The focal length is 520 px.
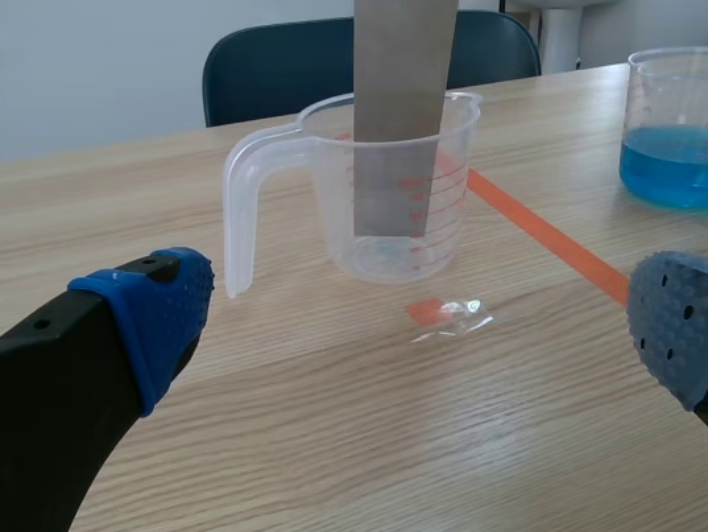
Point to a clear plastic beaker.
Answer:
[336, 172]

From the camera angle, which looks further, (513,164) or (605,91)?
(605,91)

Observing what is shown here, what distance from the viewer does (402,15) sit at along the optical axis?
22.3cm

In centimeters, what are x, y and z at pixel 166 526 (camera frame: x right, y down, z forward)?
(-6.4, 8.9, 17.6)

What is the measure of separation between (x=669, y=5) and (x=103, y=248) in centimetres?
263.4

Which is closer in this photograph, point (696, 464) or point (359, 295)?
point (696, 464)

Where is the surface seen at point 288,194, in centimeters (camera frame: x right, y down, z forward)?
(-5.0, -5.5, 40.3)

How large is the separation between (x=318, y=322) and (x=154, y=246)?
0.148 metres

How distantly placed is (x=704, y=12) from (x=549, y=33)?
0.629 meters

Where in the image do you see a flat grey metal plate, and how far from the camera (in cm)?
(400, 100), 24.5 cm

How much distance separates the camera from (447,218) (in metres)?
0.269

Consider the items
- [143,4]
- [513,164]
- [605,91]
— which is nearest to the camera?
[513,164]

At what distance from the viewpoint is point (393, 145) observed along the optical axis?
225 mm

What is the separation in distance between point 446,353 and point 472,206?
6.07 inches

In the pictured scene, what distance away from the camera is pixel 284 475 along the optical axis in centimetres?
19.0

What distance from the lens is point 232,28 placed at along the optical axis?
3.935ft

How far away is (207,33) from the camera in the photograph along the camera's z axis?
1.155 m

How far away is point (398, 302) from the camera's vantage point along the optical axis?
0.274m

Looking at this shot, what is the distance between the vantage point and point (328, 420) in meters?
0.210
